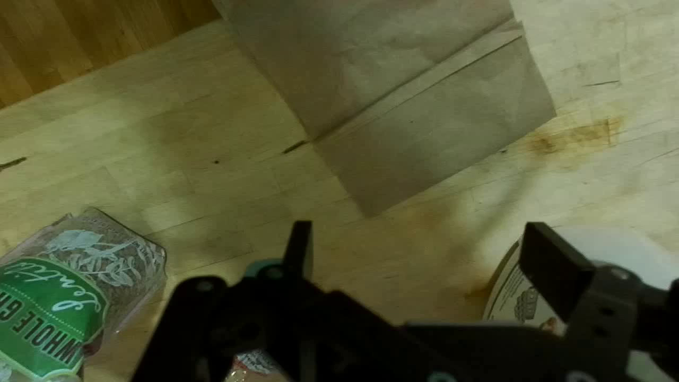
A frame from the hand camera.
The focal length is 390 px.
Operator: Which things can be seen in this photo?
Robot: A wooden worktop, a brown paper bag, a clear bag of lentils with a green label, a round white-topped container and a black gripper are in view.
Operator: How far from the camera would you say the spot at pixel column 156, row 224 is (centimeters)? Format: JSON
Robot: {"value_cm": 33.9}
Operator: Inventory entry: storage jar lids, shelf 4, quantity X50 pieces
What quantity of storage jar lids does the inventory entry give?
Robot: The entry gives a quantity of X50 pieces.
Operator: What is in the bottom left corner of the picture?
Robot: It is a clear plastic bag with a green label, holding what look like lentils.
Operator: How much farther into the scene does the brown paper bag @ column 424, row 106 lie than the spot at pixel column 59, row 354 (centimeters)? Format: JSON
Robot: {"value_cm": 7.1}
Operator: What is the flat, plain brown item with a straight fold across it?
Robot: A brown paper bag
